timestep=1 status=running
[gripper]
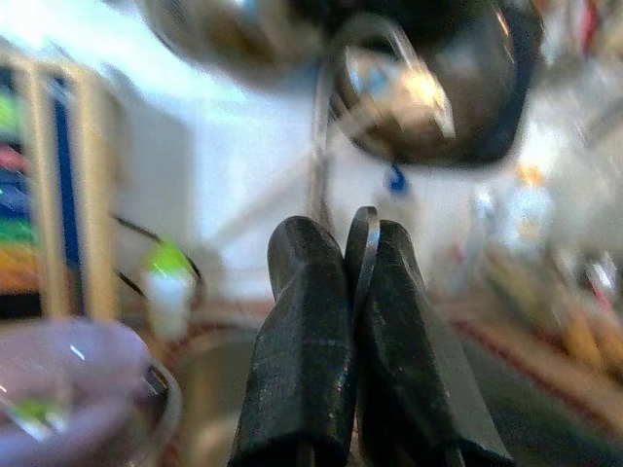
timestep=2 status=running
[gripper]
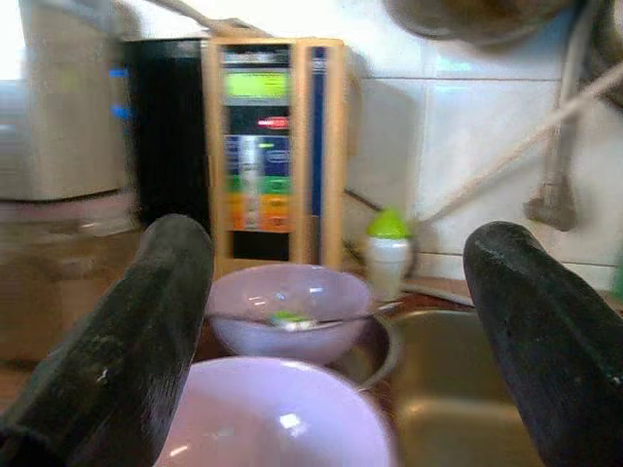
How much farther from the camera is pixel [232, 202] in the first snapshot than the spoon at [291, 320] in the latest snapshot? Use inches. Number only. 11
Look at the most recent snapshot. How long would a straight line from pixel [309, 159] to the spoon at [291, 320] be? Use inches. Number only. 7
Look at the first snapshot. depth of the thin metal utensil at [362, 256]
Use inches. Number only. 3
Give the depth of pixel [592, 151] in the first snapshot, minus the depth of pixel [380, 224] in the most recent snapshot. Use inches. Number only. 9
